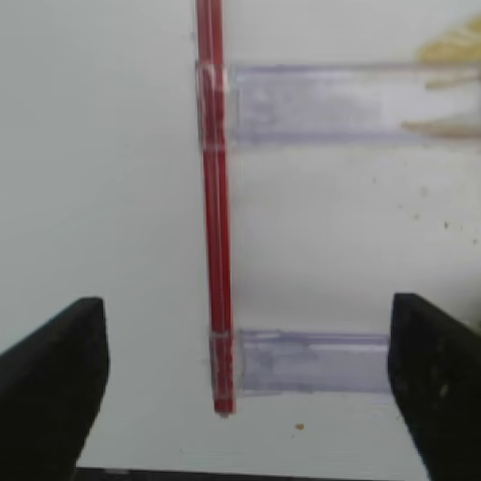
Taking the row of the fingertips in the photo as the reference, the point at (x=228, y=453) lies below it.
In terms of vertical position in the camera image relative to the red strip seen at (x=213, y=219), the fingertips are further down.
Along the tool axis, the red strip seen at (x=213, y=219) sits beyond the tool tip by 4.6 in.
